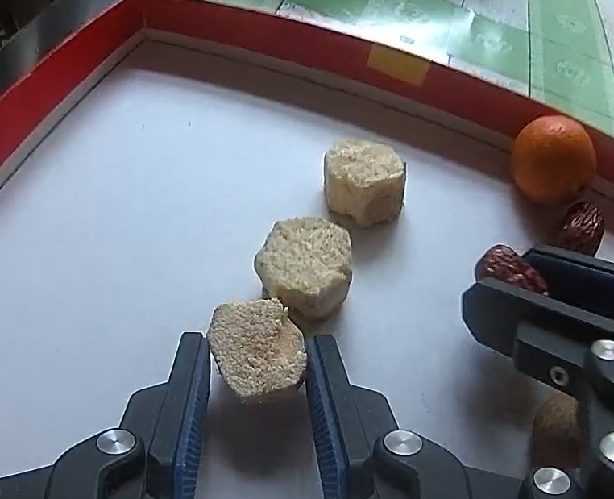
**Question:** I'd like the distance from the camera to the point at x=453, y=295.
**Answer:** 0.155 m

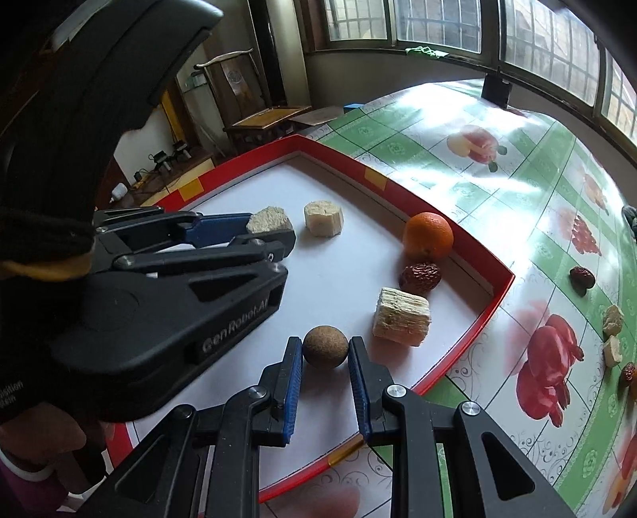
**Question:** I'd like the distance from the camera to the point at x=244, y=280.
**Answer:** 0.081 m

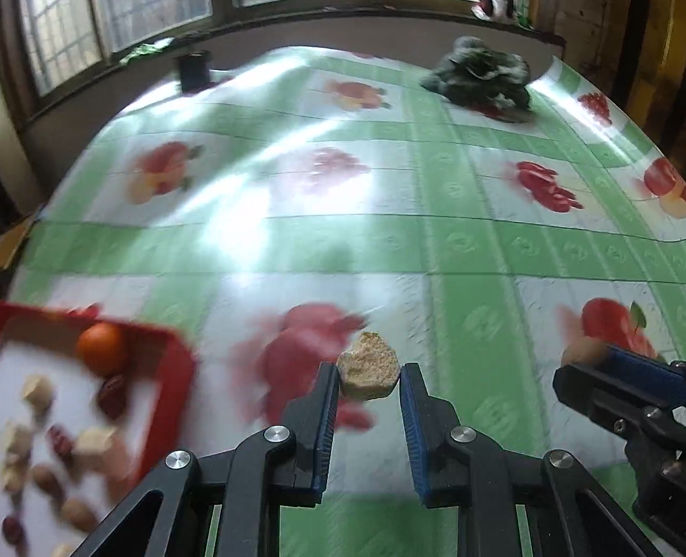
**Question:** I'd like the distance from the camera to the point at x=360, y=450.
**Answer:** 0.141 m

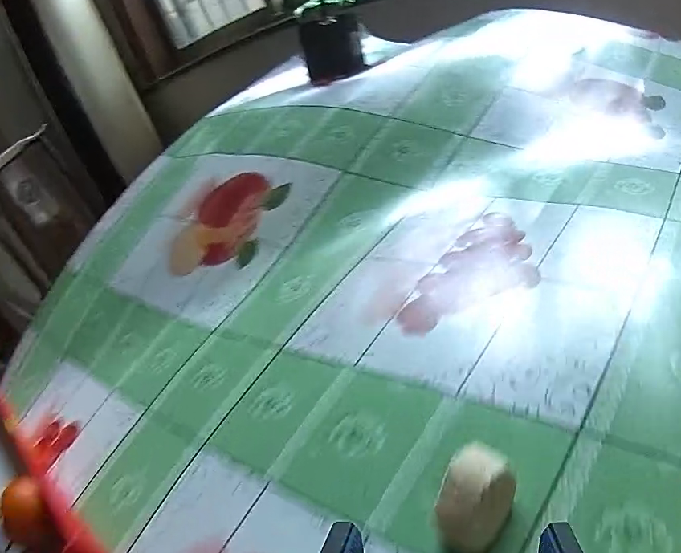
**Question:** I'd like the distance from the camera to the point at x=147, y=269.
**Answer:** 0.345 m

